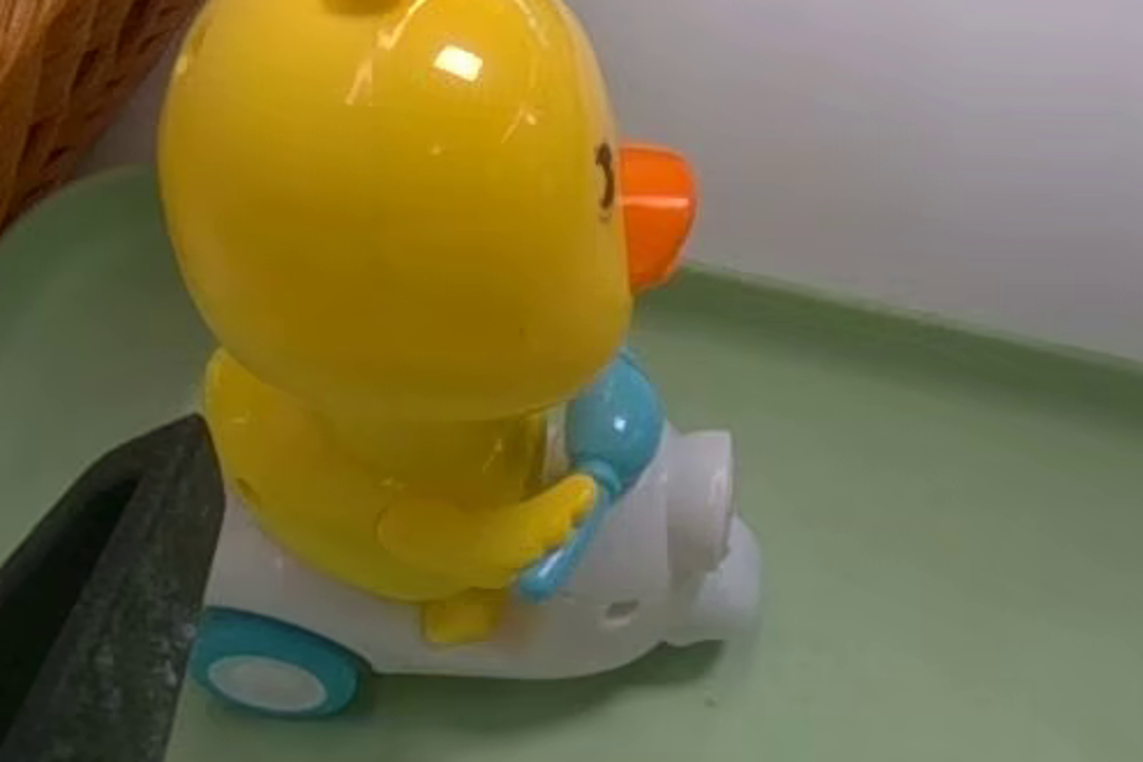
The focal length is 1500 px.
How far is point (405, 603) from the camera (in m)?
0.214
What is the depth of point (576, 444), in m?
0.199
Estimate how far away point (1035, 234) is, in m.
0.306
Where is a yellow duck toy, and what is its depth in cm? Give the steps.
Position in the image: (426, 220)
Opposite edges: (177, 62), (566, 398)
Size in pixels = sqrt((566 - 177)^2 + (398 - 62)^2) = 514 px
True size ≈ 5.4 cm
Depth = focal length * true size / size in pixels = 1500 * 5.4 / 514 = 15.8 cm
